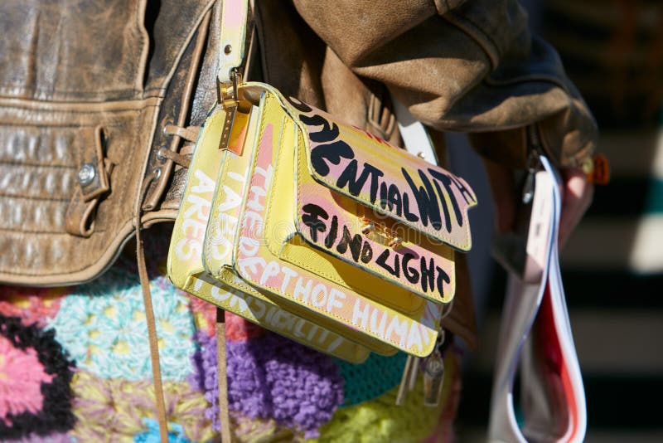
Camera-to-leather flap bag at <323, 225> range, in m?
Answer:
0.80 metres
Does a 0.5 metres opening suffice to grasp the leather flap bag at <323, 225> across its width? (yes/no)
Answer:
Yes
